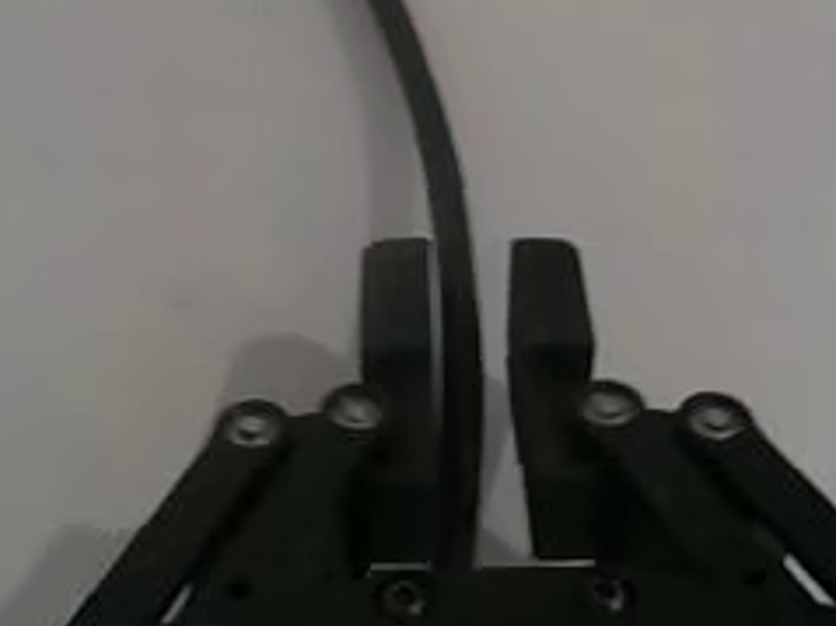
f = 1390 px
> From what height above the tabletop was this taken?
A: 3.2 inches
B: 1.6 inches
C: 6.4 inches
C
